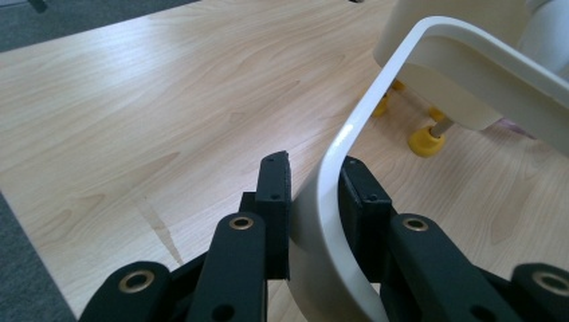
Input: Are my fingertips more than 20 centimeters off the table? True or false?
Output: False
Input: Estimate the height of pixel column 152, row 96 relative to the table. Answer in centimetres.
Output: About 0 centimeters
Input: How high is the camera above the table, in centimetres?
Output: About 25 centimeters
